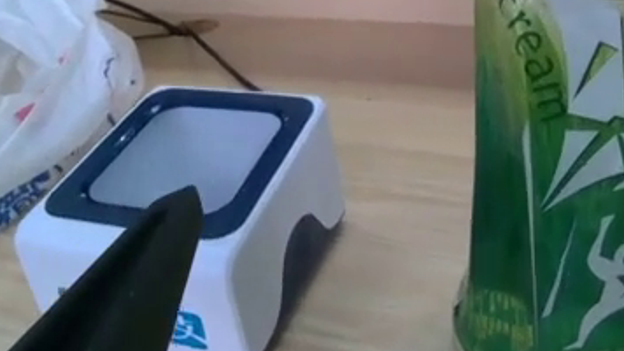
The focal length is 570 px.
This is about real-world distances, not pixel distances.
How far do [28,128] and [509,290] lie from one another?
290 mm

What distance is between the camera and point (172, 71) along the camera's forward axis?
52.9 centimetres

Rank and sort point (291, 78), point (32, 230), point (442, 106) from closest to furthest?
point (32, 230)
point (442, 106)
point (291, 78)

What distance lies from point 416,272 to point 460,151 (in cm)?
11.2

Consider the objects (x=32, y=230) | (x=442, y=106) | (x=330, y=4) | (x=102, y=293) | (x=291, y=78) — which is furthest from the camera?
(x=330, y=4)

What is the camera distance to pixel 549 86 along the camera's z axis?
4.86 inches

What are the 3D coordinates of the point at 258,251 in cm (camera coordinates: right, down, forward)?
(-1.9, 2.9, 21.8)

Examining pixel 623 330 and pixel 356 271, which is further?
pixel 356 271

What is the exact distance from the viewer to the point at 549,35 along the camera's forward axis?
0.117 meters

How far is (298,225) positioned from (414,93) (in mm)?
209

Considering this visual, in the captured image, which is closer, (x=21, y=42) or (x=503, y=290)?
(x=503, y=290)

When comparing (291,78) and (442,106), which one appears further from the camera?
(291,78)

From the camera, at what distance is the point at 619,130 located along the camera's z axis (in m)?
0.123

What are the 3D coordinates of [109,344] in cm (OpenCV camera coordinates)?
(-2.9, 2.5, 8.5)

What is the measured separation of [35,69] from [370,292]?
1.220 feet

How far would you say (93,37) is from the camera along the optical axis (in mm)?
414

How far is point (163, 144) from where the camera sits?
266 mm

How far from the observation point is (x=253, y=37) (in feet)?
1.860

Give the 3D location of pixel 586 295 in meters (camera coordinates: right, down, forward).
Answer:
(0.077, 0.034, 0.150)

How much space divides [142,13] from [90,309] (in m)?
0.592

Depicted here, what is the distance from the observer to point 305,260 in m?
0.259

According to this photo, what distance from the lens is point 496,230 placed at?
15.7 cm

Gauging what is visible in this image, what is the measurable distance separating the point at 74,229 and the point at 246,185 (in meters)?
0.066
